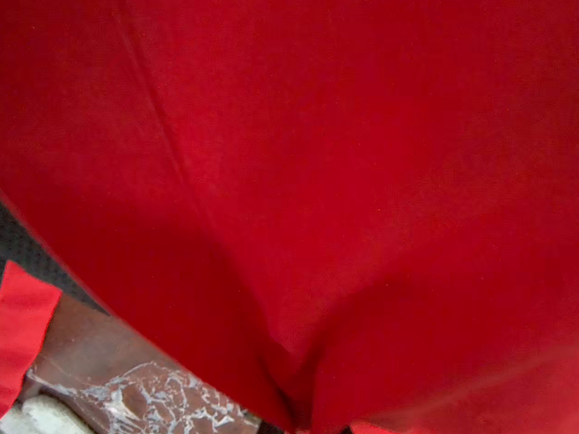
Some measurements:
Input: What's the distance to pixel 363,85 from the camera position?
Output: Roughly 6.4 centimetres.
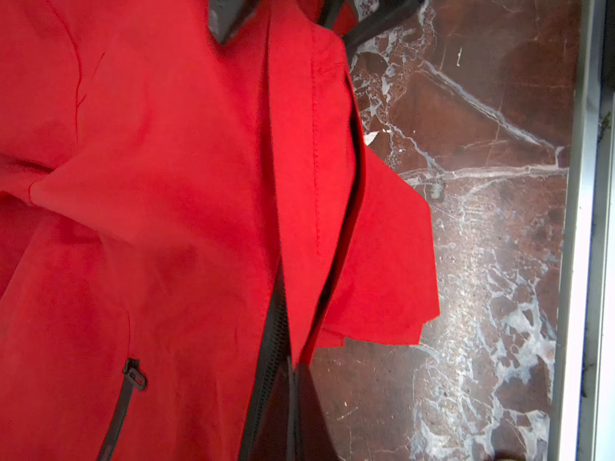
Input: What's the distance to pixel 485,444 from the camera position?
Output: Roughly 18.5 centimetres.
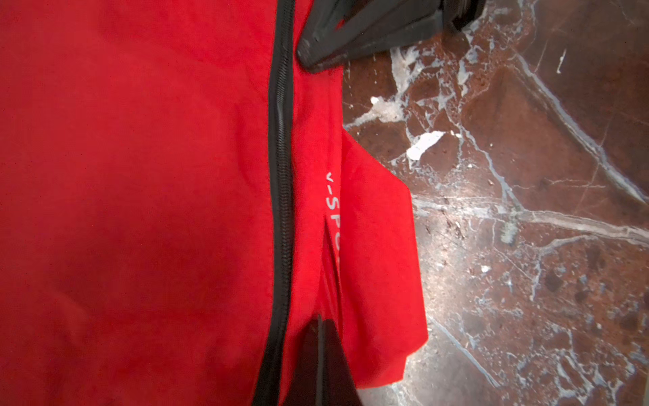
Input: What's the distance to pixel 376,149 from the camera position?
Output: Roughly 14.7 centimetres.
